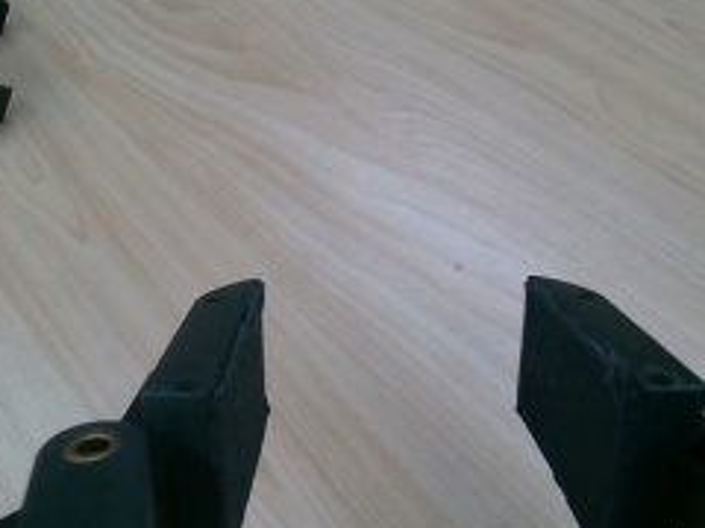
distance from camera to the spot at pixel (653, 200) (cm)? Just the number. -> 27.7
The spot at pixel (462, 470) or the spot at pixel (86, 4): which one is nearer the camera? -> spot at pixel (462, 470)
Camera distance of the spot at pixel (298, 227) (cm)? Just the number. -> 28.8
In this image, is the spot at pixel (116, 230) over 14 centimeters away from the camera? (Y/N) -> Y
